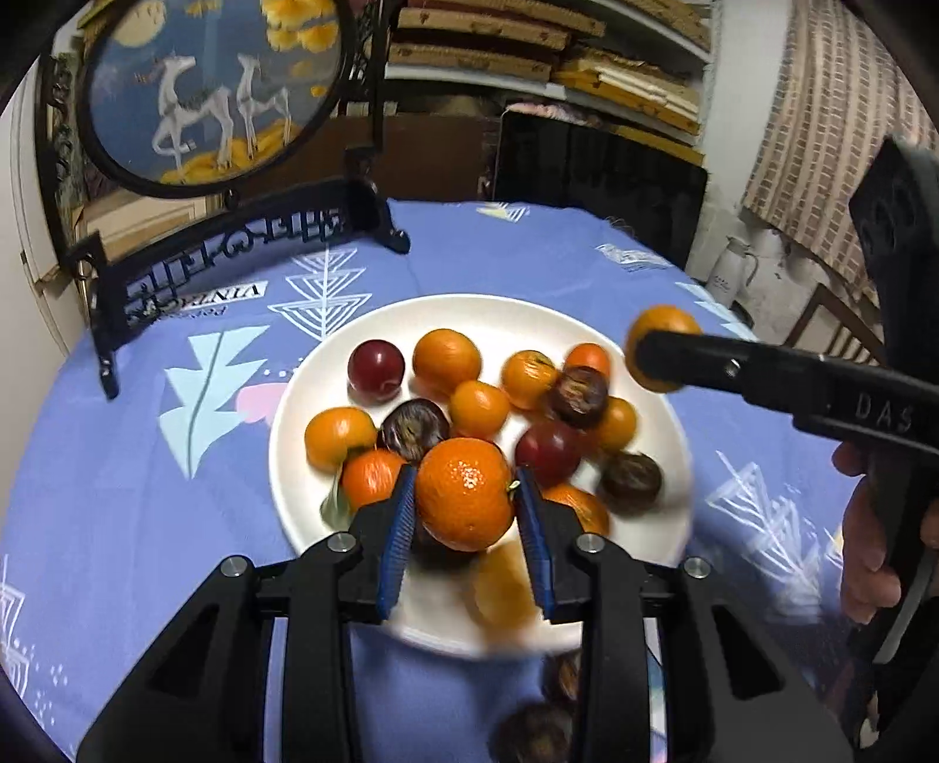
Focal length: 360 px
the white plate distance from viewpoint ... 135 millimeters
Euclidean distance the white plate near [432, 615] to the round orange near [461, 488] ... 79 millimeters
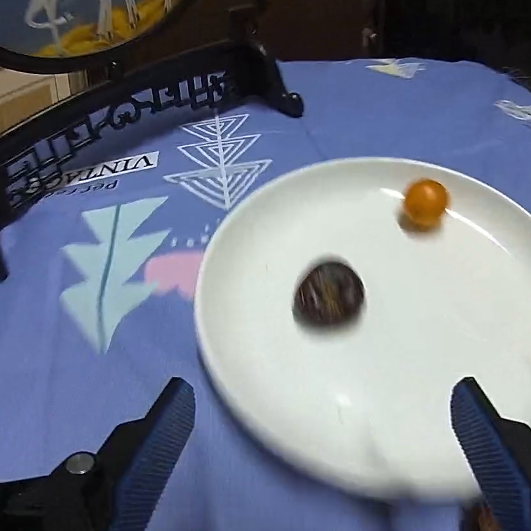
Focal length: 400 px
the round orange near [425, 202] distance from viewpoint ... 286 millimeters
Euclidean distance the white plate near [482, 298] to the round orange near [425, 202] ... 83 millimeters
